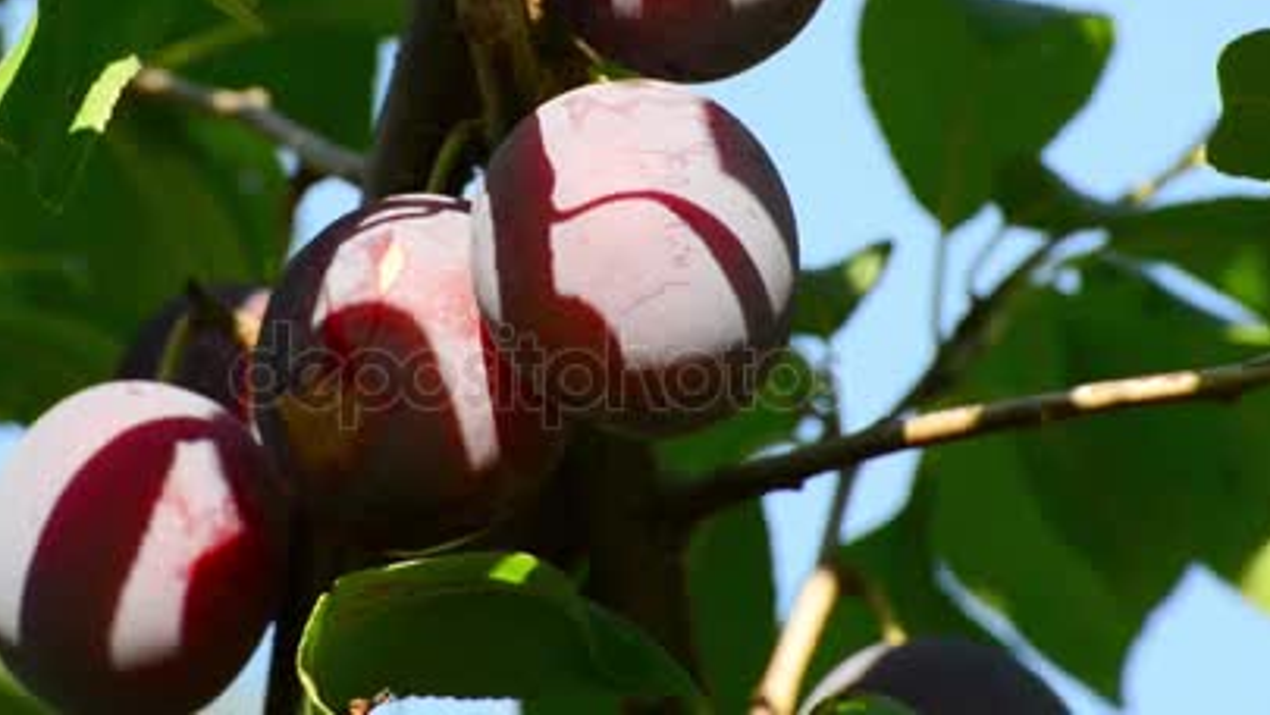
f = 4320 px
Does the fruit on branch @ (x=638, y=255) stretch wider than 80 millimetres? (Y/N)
N
